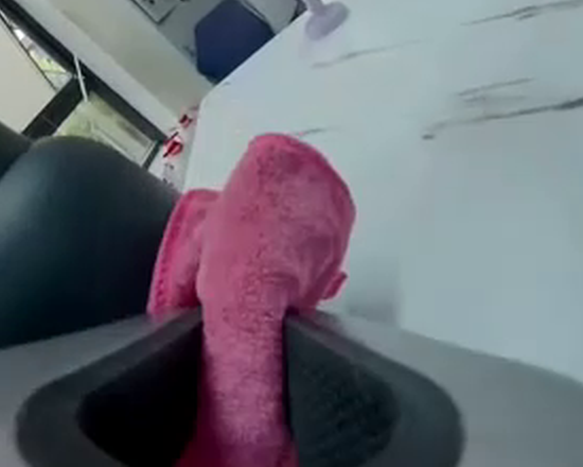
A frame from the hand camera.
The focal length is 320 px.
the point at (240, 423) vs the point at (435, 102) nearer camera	The point at (240, 423)
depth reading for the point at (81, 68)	155 cm
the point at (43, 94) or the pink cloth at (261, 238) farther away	The point at (43, 94)
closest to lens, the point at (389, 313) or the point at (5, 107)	The point at (389, 313)
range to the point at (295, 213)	11 cm
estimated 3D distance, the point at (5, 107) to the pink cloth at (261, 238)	224 cm
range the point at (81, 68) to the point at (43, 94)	33 cm
